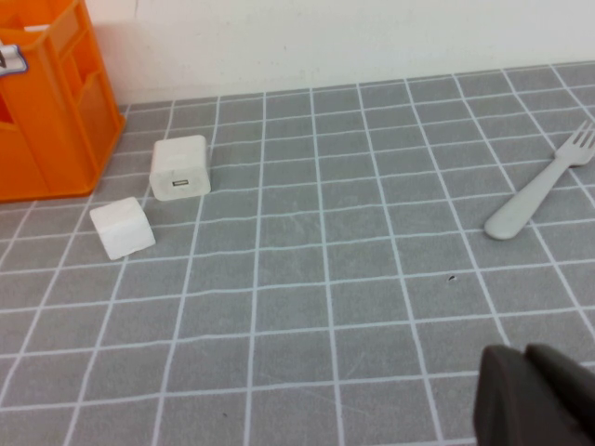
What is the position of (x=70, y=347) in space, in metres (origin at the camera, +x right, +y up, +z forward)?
(-0.143, -0.072, 0.362)

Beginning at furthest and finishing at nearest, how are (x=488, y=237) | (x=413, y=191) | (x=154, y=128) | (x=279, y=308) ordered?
(x=154, y=128) → (x=413, y=191) → (x=488, y=237) → (x=279, y=308)

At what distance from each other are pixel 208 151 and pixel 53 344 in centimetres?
22.3

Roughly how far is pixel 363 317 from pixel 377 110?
0.955ft

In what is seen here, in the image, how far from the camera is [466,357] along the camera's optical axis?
33.2cm

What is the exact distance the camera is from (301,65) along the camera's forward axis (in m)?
0.625

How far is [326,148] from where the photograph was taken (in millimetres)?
534

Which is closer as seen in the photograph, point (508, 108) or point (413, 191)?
point (413, 191)

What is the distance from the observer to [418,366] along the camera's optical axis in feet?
1.081

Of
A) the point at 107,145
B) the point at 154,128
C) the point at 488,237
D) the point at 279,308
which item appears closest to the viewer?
the point at 279,308

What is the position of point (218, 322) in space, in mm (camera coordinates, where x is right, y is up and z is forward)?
(-50, -57, 367)

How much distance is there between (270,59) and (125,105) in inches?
6.71

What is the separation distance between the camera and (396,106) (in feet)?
1.928

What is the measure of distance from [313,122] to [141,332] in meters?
0.301

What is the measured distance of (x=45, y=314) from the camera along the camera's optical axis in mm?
388

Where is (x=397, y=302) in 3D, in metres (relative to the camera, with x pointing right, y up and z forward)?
(0.067, -0.044, 0.370)

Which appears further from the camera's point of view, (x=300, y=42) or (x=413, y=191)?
(x=300, y=42)

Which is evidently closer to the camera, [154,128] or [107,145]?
[107,145]

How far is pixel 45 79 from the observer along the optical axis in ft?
1.409

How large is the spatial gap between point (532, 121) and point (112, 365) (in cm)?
43.2

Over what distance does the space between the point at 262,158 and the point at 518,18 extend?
0.318 meters

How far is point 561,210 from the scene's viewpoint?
431mm

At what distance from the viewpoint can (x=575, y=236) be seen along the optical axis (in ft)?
1.336
